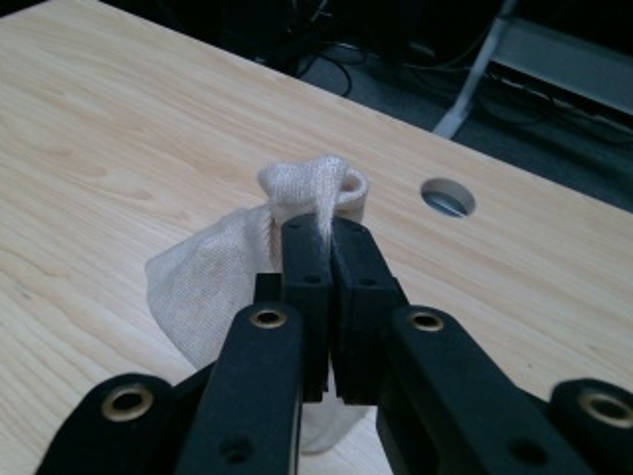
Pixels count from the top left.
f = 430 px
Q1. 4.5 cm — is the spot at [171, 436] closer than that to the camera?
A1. No

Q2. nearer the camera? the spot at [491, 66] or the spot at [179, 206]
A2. The spot at [179, 206]

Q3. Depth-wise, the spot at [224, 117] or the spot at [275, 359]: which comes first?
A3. The spot at [275, 359]

